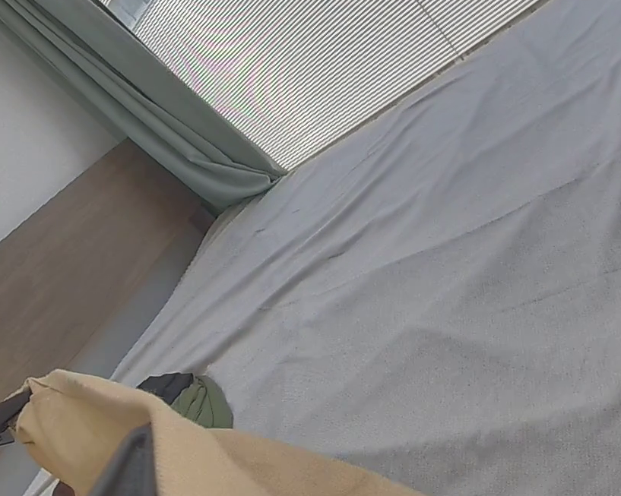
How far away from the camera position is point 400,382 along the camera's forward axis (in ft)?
1.382

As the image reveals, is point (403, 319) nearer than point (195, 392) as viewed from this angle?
Yes

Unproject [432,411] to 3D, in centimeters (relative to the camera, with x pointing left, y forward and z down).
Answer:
(-11.9, 37.0, 14.9)

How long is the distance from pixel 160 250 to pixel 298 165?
55.5 cm

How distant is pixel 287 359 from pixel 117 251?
2.707 ft

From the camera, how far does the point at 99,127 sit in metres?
1.311

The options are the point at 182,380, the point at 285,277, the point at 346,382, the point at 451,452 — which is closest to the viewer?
the point at 451,452

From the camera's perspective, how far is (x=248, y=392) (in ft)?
1.849

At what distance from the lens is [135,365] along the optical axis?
885 mm

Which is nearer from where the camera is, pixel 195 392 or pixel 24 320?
pixel 195 392

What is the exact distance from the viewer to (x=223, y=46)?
3.896ft

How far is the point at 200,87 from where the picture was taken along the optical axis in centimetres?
128.5

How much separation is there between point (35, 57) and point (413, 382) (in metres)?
1.662

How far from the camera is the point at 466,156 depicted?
666 mm

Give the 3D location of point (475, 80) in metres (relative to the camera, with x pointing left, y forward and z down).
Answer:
(-0.383, 0.851, -0.354)

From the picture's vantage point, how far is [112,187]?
1.214 meters

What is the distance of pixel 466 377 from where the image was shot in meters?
0.374

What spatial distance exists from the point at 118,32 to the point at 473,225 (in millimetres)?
1192

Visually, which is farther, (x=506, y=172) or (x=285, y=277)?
(x=285, y=277)

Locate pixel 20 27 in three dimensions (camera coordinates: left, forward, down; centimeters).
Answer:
(100.3, 103.6, -82.8)

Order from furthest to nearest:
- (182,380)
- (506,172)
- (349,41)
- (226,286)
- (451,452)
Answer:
(349,41) → (226,286) → (182,380) → (506,172) → (451,452)

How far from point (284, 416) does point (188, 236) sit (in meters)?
1.031

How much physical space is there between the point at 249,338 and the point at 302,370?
6.94 inches
